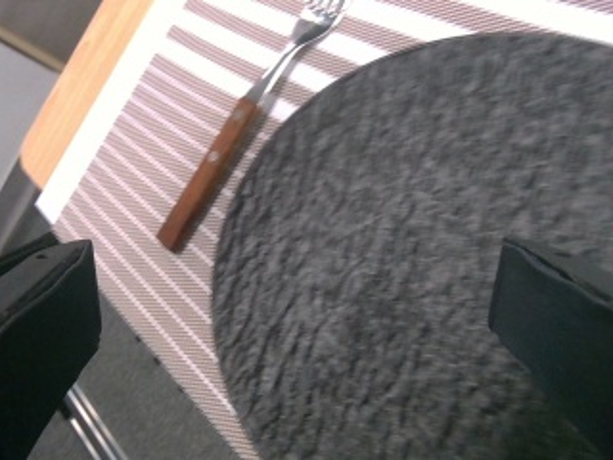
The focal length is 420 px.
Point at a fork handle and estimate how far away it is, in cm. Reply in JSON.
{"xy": [204, 184], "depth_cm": 23.7}
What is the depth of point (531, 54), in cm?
16.0
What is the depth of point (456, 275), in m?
0.17
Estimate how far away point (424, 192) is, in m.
0.18
